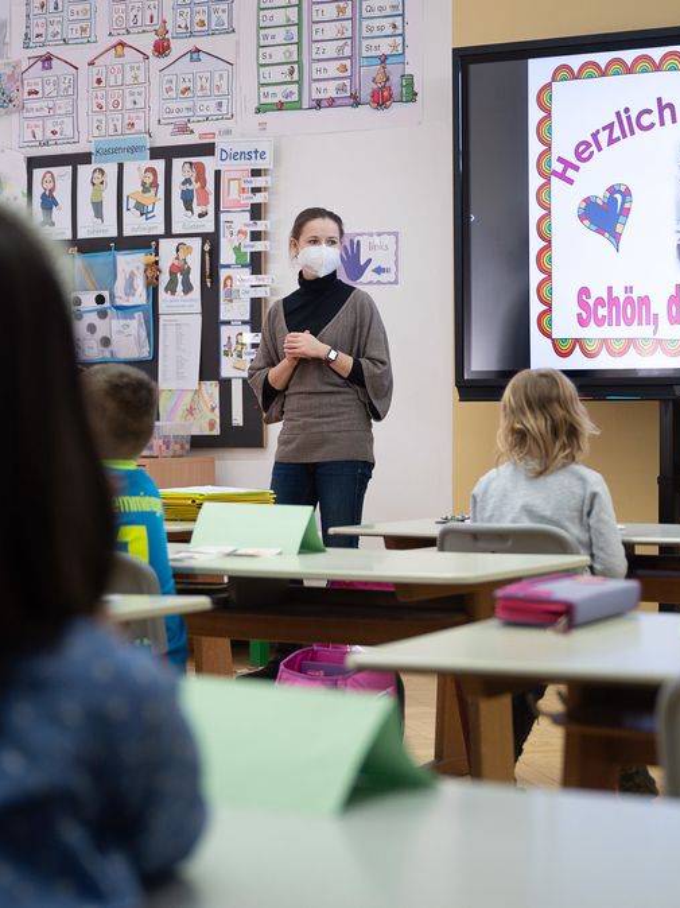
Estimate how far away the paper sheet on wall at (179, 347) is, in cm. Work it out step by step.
Endpoints: (180, 314), (178, 390)
Real span ≈ 29.7 cm
Apparent span = √((180 − 178)² + (390 − 314)²) = 76 px
Focal length ≈ 1410 px
Depth = focal length × real span / apparent span = 1410 × 29.7 / 76 = 551.0 cm
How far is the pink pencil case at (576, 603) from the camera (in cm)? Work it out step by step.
Endpoints: (494, 608), (639, 598)
Real span ≈ 18.4 cm
Apparent span = √((639 − 494)² + (608 − 598)²) = 145 px
Depth = focal length × real span / apparent span = 1410 × 18.4 / 145 = 178.9 cm
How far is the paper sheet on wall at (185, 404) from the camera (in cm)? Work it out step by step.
Endpoints: (158, 408), (220, 408)
Real span ≈ 23.9 cm
Apparent span = 220 − 158 = 62 px
Depth = focal length × real span / apparent span = 1410 × 23.9 / 62 = 543.5 cm
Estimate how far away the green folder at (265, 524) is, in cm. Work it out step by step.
Endpoints: (193, 527), (321, 533)
Real span ≈ 26.4 cm
Apparent span = √((321 − 193)² + (533 − 527)²) = 128 px
Depth = focal length × real span / apparent span = 1410 × 26.4 / 128 = 290.8 cm
